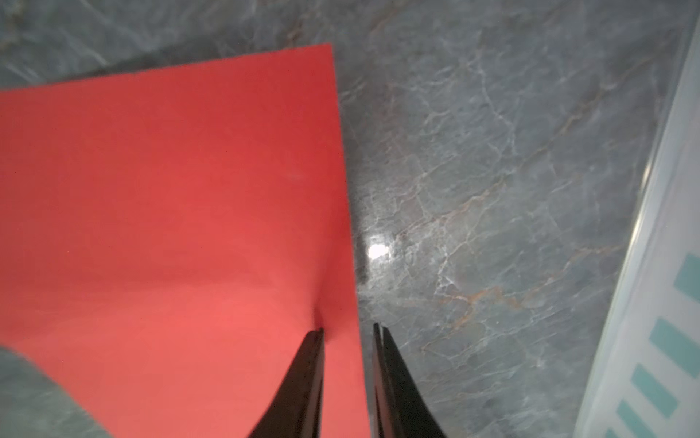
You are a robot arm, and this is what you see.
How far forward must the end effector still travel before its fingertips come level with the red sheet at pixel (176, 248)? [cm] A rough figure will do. Around 1cm.
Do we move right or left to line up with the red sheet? Left.
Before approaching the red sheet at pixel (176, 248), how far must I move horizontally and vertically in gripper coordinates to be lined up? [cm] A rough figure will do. Left 6cm, up 4cm.
